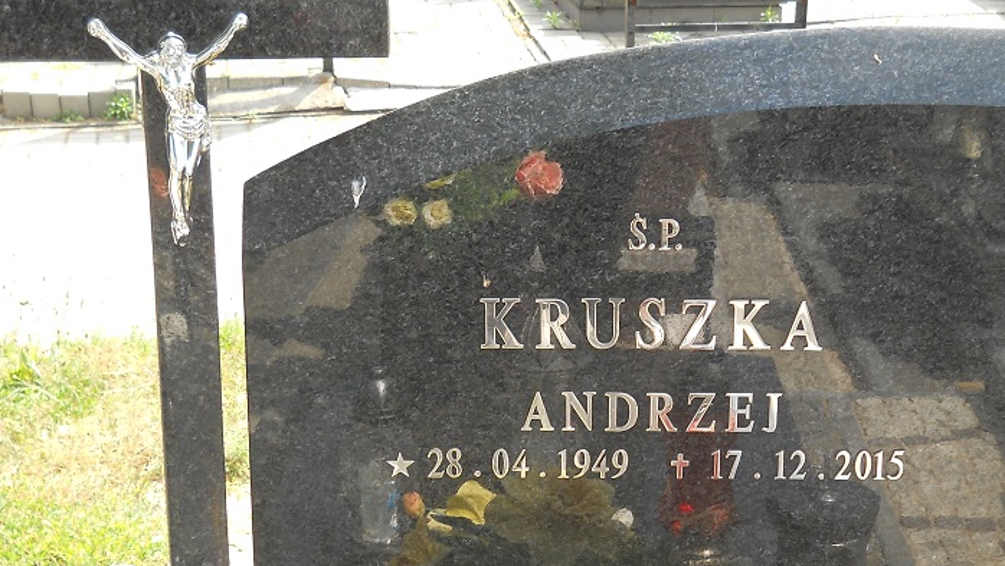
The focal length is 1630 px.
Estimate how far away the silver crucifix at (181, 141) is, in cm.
168.0
